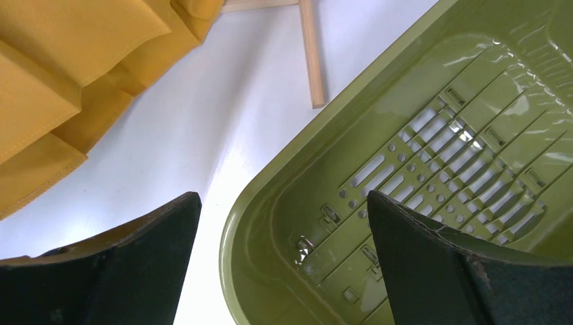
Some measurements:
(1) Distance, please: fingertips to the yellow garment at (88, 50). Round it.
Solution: It's 6 inches.
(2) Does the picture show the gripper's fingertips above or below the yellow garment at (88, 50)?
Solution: The gripper's fingertips appear below the yellow garment at (88, 50) in the picture.
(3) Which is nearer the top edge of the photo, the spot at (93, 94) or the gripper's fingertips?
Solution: The spot at (93, 94) is nearer the top of the photo than the gripper's fingertips.
